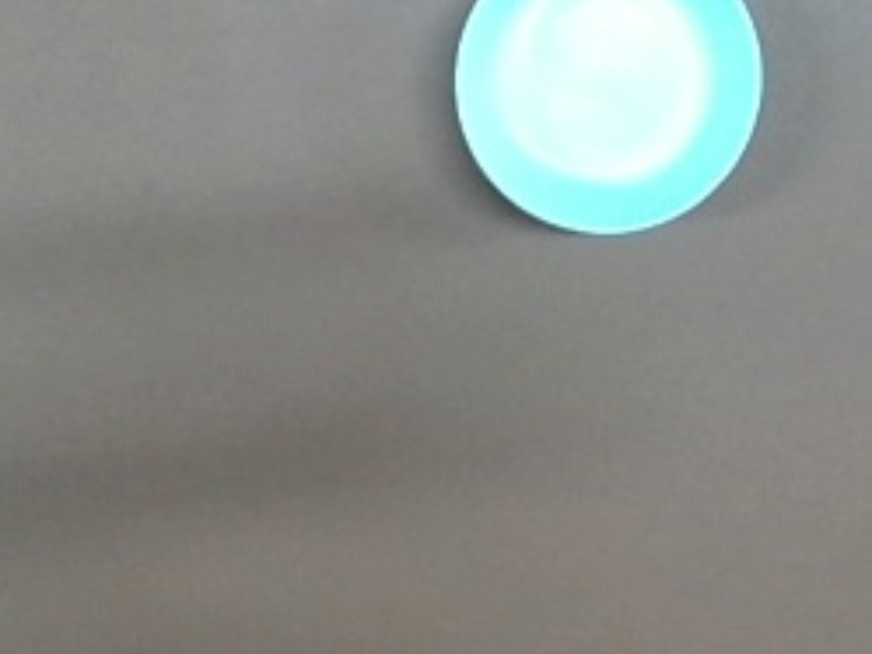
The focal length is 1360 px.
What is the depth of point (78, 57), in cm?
57.2
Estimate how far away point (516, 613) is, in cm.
62.2
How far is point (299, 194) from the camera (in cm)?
58.4
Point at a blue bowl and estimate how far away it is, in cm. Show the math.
Location: (607, 64)
Endpoints: (457, 80), (761, 80)
Span in pixels = 761 - 457 = 304 px
Physical span ≈ 12.5 cm
Distance = focal length * physical span / span in pixels = 1360 * 12.5 / 304 = 55.9 cm
